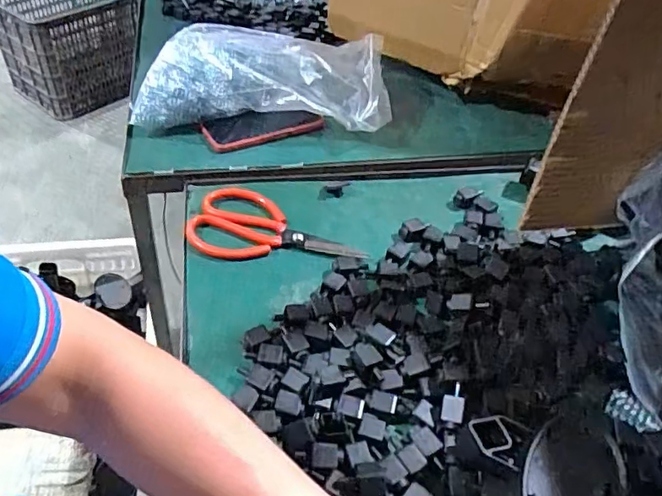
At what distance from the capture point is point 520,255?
0.601 m

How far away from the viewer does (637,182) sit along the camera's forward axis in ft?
1.842

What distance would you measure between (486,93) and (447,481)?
586mm

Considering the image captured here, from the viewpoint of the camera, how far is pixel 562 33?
0.713 m

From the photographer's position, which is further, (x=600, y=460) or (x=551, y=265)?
(x=551, y=265)

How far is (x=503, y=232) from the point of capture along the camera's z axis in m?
0.618

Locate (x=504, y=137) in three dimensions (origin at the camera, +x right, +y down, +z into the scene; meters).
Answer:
(0.235, -0.152, 0.780)

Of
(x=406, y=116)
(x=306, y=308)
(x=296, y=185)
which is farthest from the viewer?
(x=406, y=116)

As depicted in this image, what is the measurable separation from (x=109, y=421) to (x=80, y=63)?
189.0cm

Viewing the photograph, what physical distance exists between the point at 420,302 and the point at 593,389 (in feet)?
0.518

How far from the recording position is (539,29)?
709 mm

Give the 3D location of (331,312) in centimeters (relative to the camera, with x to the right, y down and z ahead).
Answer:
(-0.1, 6.0, 52.0)

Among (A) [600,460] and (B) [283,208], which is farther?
(B) [283,208]

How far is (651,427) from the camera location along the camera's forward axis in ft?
1.579

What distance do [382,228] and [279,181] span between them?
0.139 m

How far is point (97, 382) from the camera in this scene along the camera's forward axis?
0.281 meters

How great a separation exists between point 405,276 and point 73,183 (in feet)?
4.774

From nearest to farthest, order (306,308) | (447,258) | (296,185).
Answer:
(306,308)
(447,258)
(296,185)

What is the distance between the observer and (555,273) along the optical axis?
23.42 inches

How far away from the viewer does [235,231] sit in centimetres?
58.8

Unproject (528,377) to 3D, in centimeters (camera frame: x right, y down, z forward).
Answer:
(16.5, 10.9, 49.0)

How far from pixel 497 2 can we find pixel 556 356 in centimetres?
45.1

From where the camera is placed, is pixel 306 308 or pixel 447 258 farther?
pixel 447 258
